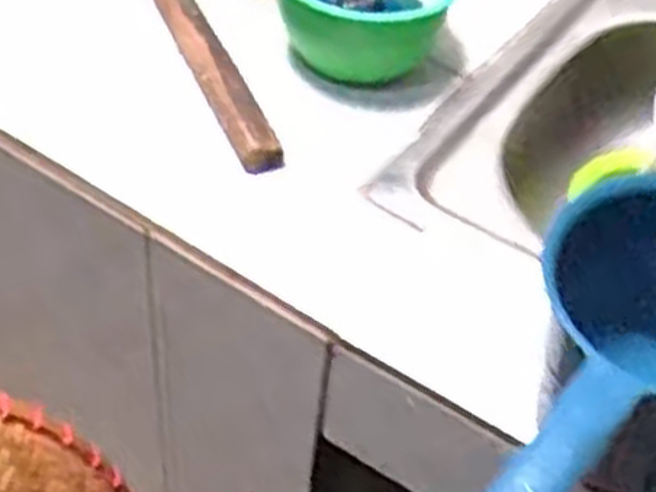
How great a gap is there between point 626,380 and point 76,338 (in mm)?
535

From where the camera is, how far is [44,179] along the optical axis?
75.6 cm

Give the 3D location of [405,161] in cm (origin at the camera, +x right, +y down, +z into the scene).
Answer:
(5.3, -5.6, 73.2)

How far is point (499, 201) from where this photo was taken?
75.9 cm

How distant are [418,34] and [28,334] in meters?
0.389

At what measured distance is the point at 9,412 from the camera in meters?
0.551

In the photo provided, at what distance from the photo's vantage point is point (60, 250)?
81.7cm

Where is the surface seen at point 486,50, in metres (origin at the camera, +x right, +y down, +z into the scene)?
(0.122, -0.150, 0.834)

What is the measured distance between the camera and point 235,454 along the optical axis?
0.925 metres

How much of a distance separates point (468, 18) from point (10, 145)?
354mm

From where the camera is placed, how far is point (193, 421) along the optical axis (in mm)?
916

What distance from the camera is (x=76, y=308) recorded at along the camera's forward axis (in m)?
0.858

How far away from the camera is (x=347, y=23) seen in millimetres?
765

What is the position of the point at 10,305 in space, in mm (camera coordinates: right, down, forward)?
(-246, 47, 858)

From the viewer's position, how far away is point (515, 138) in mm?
782

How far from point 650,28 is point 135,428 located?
1.783 feet
